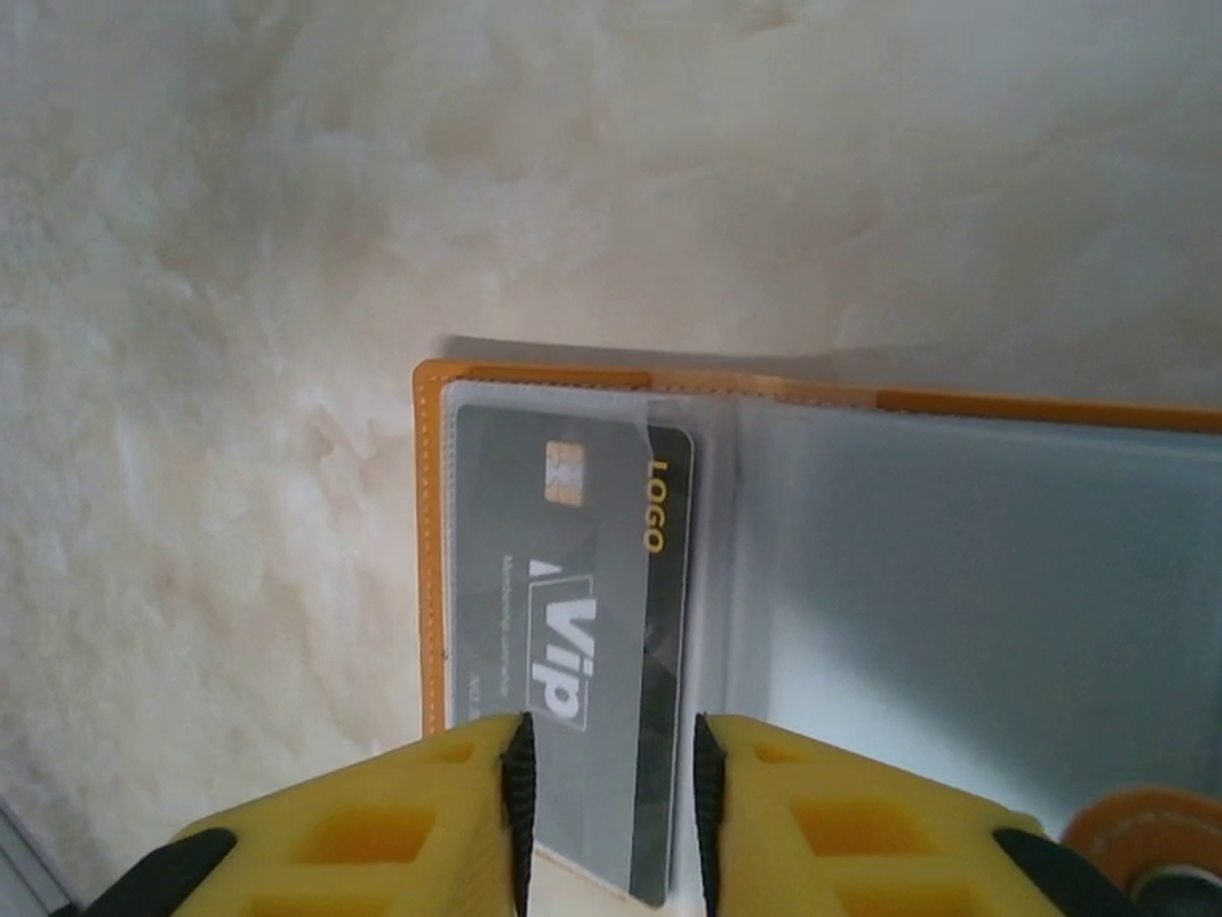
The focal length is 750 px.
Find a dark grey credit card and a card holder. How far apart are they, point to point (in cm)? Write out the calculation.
Dark grey credit card: at (569, 507), depth ≈ 13.5 cm
Card holder: at (961, 591), depth ≈ 9.9 cm
Offset in the image plane ≈ 5.4 cm
Depth offset = 13.5 - 9.9 = 3.6 cm
Straight-line distance = √(offset in the image plane² + depth offset²) = √(5.4² + 3.6²) = 6.5 cm
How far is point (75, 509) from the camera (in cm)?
30.6
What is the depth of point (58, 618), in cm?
33.4
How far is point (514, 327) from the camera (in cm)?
15.3
